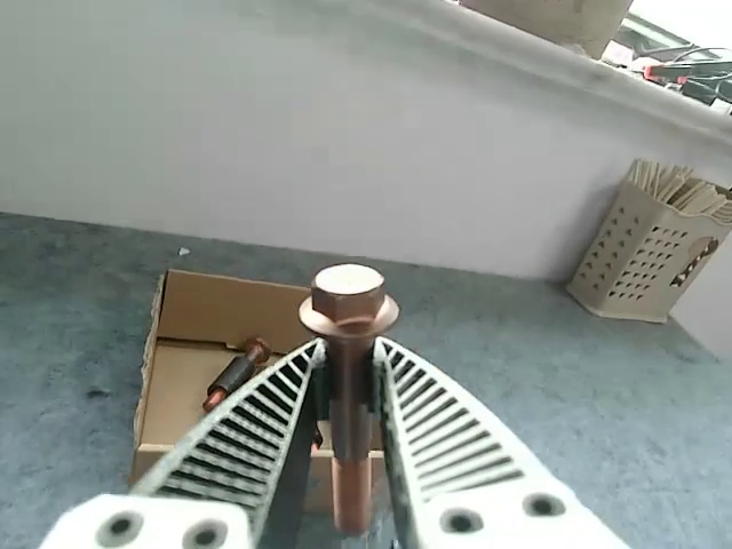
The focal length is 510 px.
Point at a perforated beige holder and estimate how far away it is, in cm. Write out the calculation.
Position in the image: (649, 248)
Endpoints: (616, 317), (674, 210)
Size in pixels = √((674 - 616)² + (317 - 210)²) = 122 px
Actual size ≈ 15.3 cm
Distance = focal length · actual size / size in pixels = 510 · 15.3 / 122 = 64.0 cm
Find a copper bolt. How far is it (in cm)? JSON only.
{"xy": [348, 376], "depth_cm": 11.9}
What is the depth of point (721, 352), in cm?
93.1
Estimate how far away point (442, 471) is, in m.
0.085
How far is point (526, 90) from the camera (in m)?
0.530
